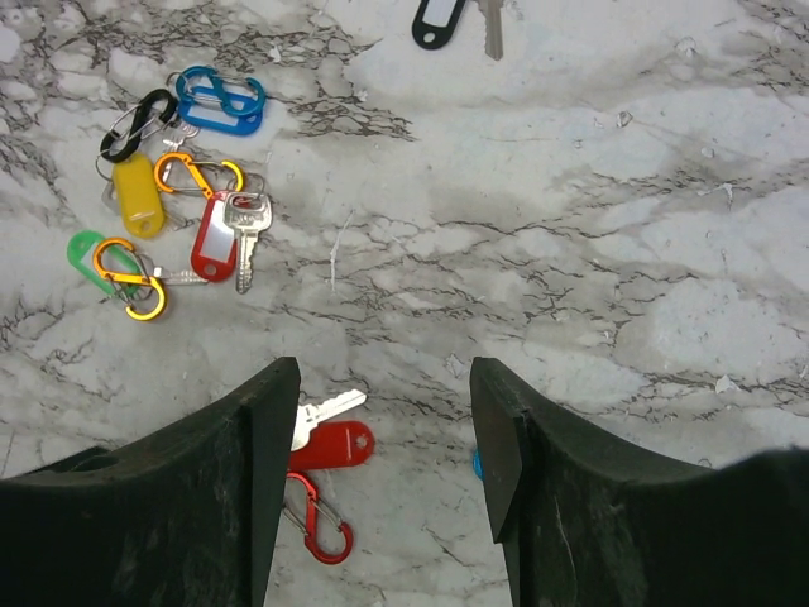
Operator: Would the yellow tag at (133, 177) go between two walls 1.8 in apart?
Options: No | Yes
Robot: Yes
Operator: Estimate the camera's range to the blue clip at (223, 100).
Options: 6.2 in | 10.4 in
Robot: 10.4 in
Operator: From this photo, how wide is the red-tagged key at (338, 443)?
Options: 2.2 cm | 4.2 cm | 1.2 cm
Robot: 2.2 cm
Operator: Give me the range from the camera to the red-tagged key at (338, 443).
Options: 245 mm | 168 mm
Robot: 245 mm
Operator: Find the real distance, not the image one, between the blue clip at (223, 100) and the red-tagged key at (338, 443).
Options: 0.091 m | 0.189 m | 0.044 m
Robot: 0.189 m
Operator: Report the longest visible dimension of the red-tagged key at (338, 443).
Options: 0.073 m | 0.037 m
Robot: 0.037 m
